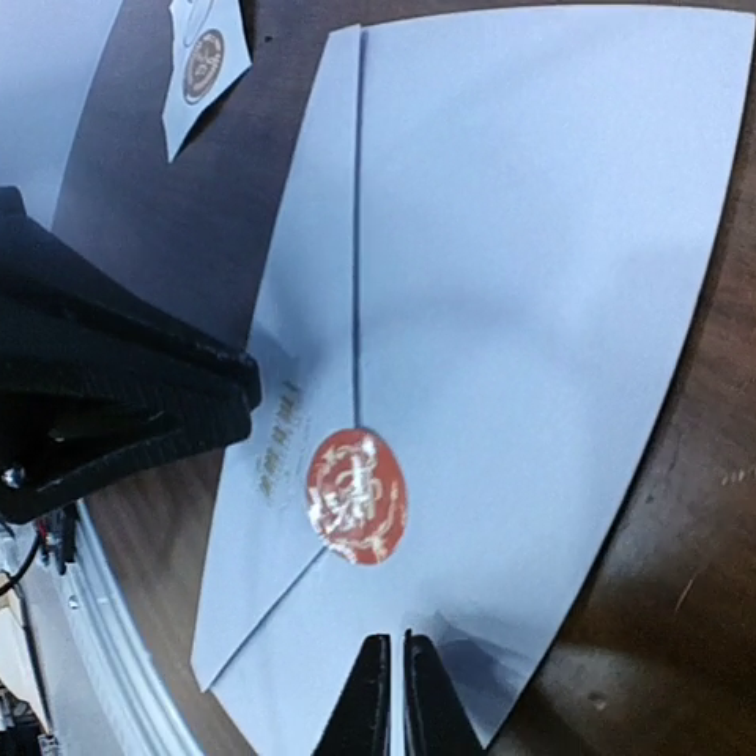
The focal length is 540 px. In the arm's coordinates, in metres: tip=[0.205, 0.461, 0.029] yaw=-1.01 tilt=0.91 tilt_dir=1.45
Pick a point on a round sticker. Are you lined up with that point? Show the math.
Round sticker: pixel (203, 55)
Going straight down, the gripper lands at: (437, 643)
Error right in the picture: about -0.103 m
Error up in the picture: about 0.197 m
Picture right, in the arm's axes = (cos(yaw), sin(yaw)) = (cos(-1.01), sin(-1.01)) = (0.532, -0.847)
Picture up, in the arm's axes = (-sin(yaw), cos(yaw)) = (0.847, 0.532)
Move = error right * picture right + error up * picture up = -0.103 * (0.532, -0.847) + 0.197 * (0.847, 0.532) = (0.112, 0.192) m
Goal = tip + move = (0.205, 0.461) + (0.112, 0.192) = (0.317, 0.653) m
Length of the move = sqrt(0.112^2 + 0.192^2) = 0.222 m
Lined up (within 0.02 m)? 0.222 >= 0.02, so no
